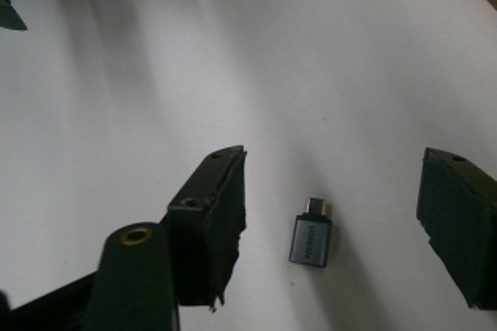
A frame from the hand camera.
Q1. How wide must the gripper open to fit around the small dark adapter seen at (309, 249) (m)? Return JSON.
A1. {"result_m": 0.013}

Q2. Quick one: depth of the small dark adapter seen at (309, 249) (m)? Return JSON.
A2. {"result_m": 0.133}

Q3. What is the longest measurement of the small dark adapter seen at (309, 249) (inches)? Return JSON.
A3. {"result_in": 1.0}

